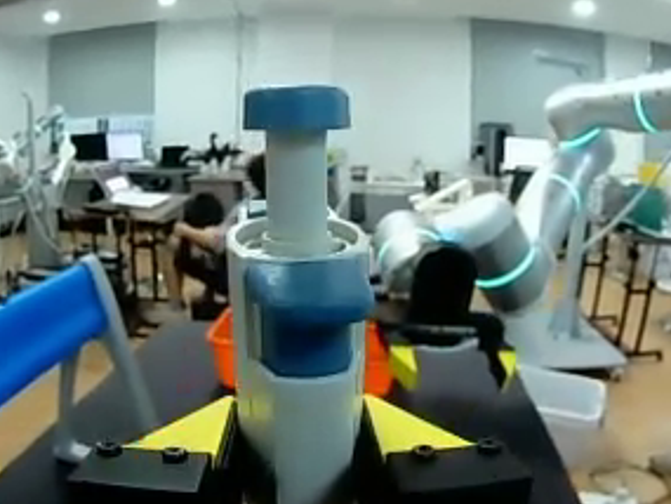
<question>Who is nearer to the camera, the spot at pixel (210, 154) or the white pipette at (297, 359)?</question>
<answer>white pipette at (297, 359)</answer>
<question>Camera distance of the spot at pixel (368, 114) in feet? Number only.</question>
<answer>17.9</answer>
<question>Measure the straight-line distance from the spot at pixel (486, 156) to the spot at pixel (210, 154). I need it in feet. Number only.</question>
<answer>9.7</answer>
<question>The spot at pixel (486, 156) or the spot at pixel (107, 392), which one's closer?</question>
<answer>spot at pixel (107, 392)</answer>
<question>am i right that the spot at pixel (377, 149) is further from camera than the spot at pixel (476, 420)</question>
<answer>yes</answer>
